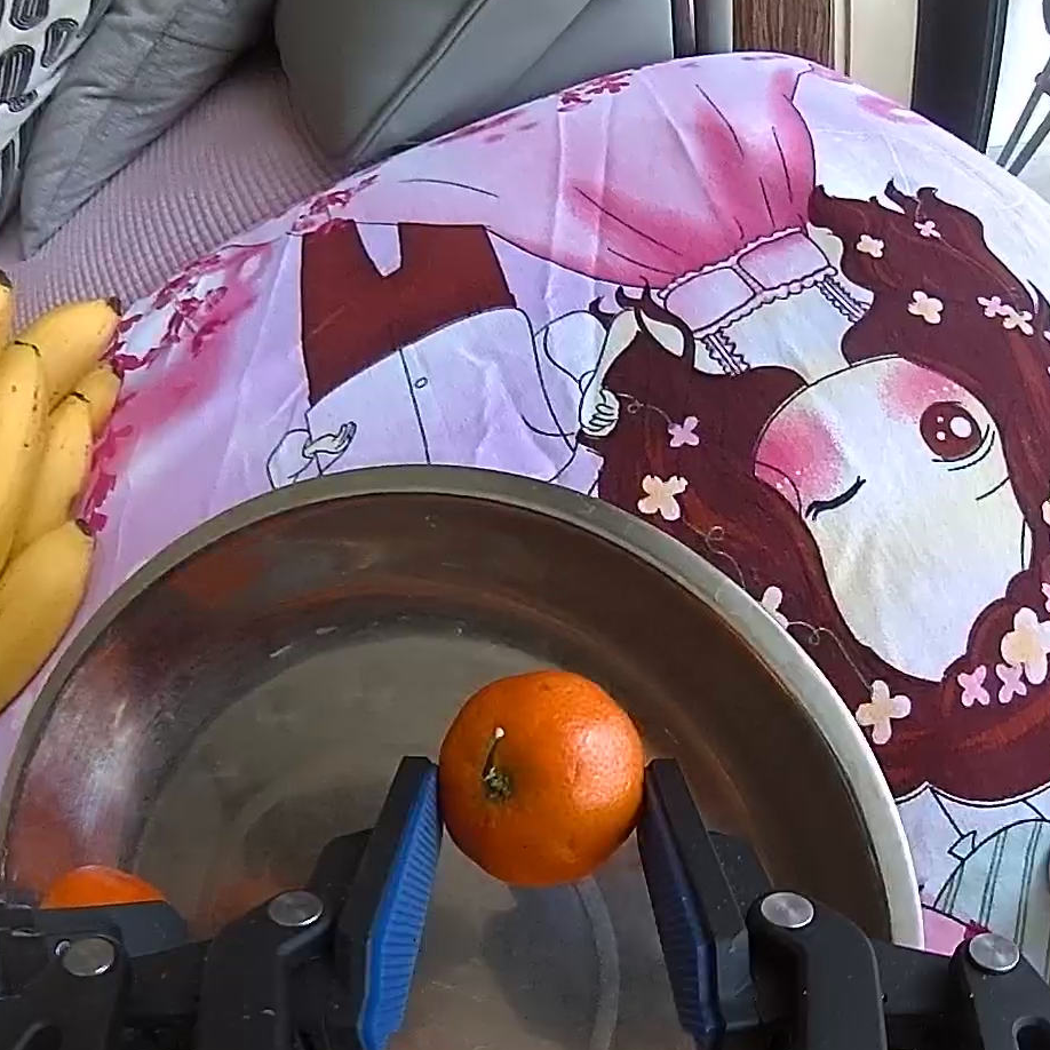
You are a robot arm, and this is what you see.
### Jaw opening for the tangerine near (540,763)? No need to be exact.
approx. 0.03 metres

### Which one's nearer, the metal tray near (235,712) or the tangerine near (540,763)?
the tangerine

